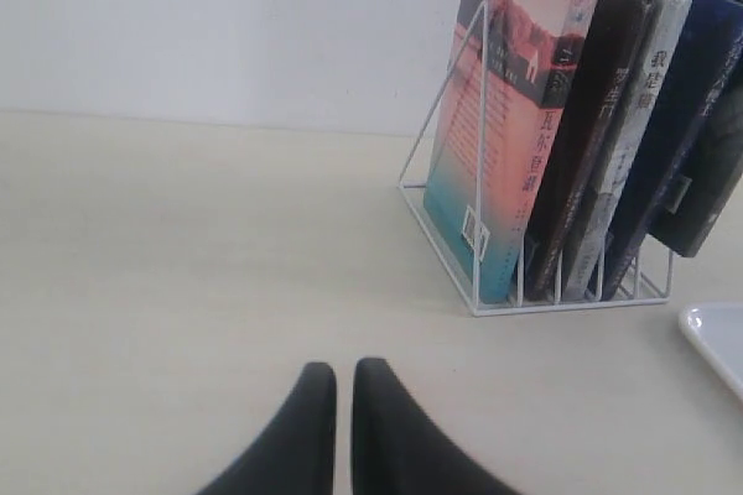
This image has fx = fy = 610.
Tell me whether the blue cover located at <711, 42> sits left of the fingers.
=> No.
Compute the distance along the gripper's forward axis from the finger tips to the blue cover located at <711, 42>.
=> 30.0 cm.
